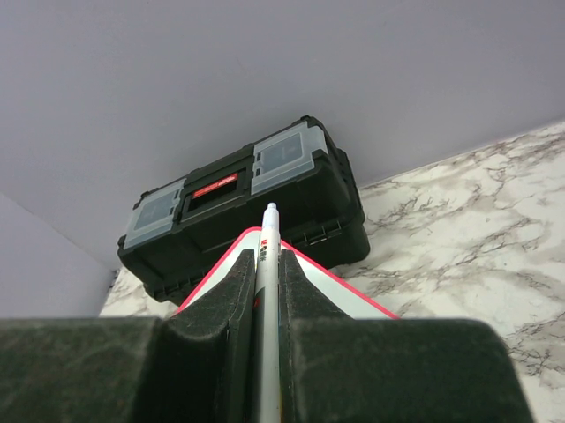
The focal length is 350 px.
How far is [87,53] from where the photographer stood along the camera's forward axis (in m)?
0.58

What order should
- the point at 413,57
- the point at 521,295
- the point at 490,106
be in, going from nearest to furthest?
1. the point at 521,295
2. the point at 413,57
3. the point at 490,106

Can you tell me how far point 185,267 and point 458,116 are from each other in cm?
55.1

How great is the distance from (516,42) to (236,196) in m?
0.49

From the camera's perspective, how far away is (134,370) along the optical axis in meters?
0.03

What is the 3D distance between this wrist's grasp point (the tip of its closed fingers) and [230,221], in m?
0.39

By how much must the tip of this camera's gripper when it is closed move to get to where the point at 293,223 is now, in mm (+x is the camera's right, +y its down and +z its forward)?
(19, -4, 382)

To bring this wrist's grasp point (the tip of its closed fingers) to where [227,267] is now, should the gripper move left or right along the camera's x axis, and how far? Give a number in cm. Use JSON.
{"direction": "left", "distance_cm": 7.5}

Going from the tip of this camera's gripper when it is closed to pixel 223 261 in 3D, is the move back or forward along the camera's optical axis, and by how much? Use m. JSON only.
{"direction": "forward", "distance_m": 0.344}

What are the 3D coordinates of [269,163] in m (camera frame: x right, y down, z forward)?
(-0.024, -0.079, 0.551)

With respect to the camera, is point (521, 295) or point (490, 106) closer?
point (521, 295)

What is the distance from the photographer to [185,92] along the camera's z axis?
614mm

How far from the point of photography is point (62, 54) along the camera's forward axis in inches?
22.86

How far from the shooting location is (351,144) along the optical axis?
668 millimetres

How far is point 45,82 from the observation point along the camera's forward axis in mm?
615

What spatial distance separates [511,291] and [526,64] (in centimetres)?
36.7

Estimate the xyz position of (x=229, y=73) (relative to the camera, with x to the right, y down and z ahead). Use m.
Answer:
(-0.095, -0.238, 0.588)

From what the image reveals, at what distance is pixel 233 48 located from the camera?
1.833 ft

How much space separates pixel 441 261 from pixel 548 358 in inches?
7.00

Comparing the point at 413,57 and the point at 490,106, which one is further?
the point at 490,106

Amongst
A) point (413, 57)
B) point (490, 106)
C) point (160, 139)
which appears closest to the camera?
point (413, 57)

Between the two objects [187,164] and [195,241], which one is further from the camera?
[187,164]

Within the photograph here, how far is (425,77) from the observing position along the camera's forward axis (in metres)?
0.57

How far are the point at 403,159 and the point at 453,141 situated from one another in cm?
9.6

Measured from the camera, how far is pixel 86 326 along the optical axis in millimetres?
33

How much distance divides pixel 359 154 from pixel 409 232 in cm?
18.5

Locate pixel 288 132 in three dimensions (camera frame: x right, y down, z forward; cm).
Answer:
(0.6, -13.8, 59.1)
